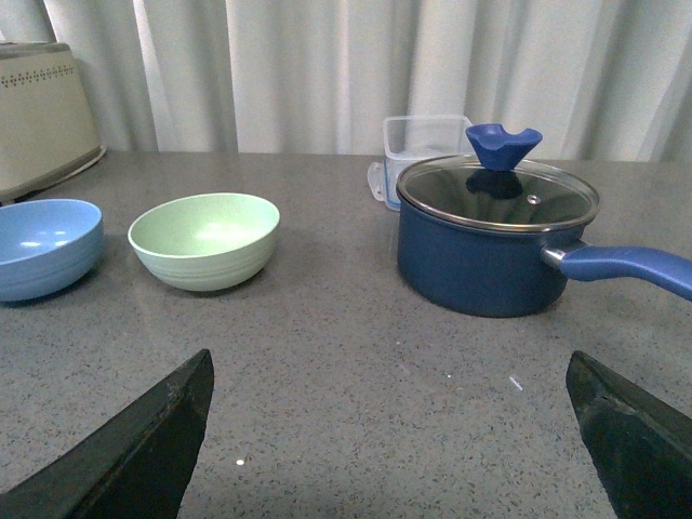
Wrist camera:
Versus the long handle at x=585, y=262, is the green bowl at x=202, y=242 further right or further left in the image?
left
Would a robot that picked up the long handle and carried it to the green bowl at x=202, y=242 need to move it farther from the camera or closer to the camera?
farther
